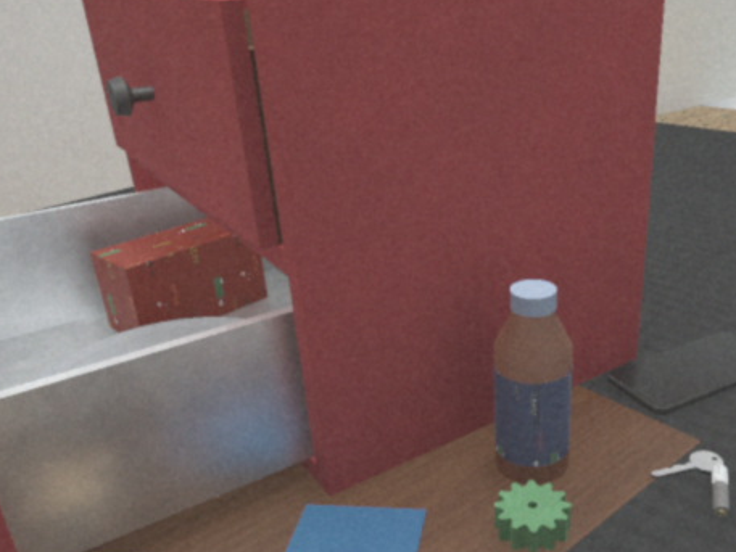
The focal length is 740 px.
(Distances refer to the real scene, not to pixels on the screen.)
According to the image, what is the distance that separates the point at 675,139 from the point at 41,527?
1.271 meters

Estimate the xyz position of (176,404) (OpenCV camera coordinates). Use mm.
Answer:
(-115, 78, 467)

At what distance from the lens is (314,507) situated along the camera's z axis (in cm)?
50.1

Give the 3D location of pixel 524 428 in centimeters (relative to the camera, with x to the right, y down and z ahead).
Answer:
(10.3, 10.2, 48.3)

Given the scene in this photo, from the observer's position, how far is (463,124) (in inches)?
18.63

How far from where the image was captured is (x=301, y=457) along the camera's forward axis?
525 millimetres

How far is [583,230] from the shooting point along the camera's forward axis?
557 millimetres

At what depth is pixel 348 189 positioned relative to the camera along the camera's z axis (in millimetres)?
448

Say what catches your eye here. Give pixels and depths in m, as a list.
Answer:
- bottle [532, 387]: 0.469 m
- key [696, 464]: 0.492 m
- box [177, 276]: 0.711 m

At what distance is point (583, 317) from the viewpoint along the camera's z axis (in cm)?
58.8

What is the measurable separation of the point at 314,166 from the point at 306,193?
0.016 m

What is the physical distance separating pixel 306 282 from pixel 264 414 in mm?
104

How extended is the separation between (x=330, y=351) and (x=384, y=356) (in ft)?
0.134

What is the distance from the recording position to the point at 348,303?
18.60 inches

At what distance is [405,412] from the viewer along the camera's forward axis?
52.3cm
